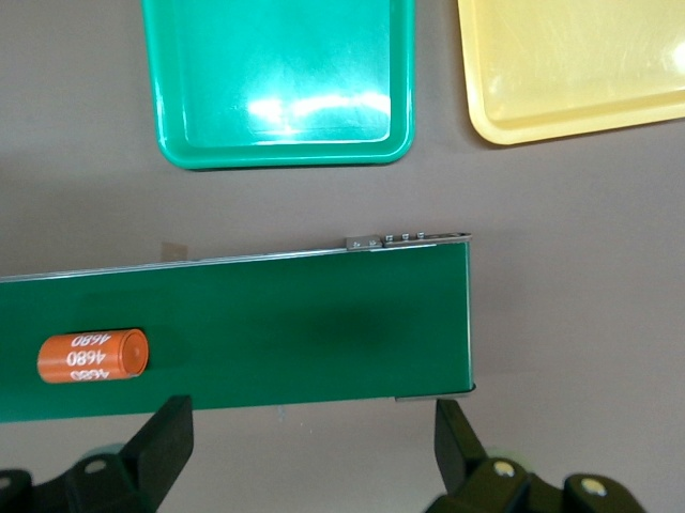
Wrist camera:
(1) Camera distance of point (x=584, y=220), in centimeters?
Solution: 43.5 centimetres
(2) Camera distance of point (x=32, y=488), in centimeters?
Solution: 10.3 centimetres
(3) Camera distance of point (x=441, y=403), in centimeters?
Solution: 14.1 centimetres
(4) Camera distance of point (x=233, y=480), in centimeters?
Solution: 51.7 centimetres
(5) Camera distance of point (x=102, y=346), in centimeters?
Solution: 36.9 centimetres
